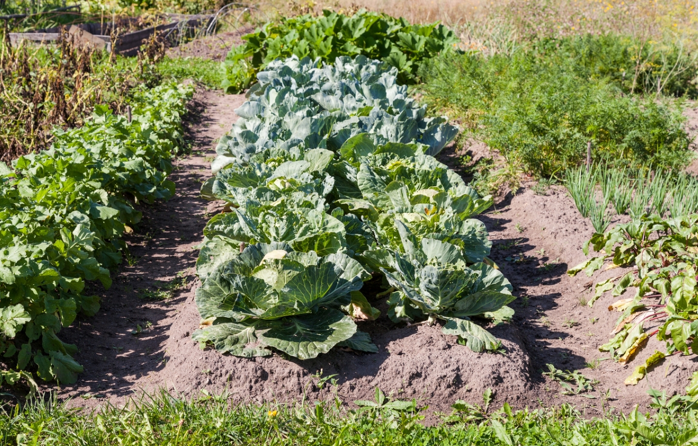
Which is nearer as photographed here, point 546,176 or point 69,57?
point 546,176

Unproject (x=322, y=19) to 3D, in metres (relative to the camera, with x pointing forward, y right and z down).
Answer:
(10.30, -0.45, -3.45)

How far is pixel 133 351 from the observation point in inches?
138

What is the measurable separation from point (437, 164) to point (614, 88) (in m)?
4.04

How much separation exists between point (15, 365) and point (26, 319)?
0.48 metres

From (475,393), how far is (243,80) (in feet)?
27.9

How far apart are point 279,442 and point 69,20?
1442cm

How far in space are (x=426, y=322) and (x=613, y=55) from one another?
6.85 meters

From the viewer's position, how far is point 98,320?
150 inches

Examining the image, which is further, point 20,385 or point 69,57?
point 69,57

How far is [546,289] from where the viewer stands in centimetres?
423

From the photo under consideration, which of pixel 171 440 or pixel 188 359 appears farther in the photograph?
pixel 188 359

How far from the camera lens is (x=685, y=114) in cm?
791

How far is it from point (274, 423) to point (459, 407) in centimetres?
90

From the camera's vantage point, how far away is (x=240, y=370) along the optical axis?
9.90 ft

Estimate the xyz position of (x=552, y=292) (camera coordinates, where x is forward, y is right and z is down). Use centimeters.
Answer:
(418, 139, 47)

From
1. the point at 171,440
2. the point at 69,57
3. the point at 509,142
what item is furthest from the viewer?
the point at 69,57

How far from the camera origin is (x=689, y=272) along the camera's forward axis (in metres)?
3.00

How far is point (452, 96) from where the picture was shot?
728cm

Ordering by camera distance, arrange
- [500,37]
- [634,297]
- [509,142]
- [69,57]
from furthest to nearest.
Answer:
1. [500,37]
2. [69,57]
3. [509,142]
4. [634,297]

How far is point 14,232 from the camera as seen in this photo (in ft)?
11.0

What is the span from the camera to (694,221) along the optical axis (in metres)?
3.39

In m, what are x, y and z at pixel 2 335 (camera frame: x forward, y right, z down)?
(3.06, -1.75, 0.57)
